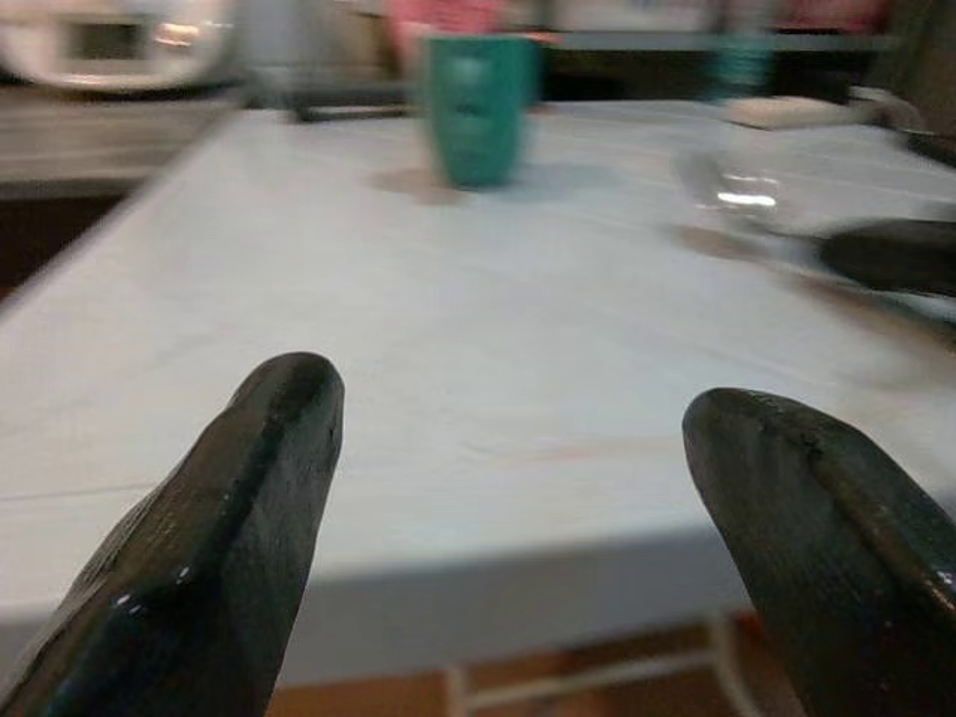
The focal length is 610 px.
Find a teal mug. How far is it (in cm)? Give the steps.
Location: (475, 75)
Edges: (424, 108), (524, 113)
Span in pixels = √((524 - 424)² + (113 - 108)²) = 100 px
True span ≈ 6.5 cm
Depth = focal length · true span / span in pixels = 610 · 6.5 / 100 = 39.6 cm
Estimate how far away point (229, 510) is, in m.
0.061
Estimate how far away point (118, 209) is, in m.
0.469
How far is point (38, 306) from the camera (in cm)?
26.1
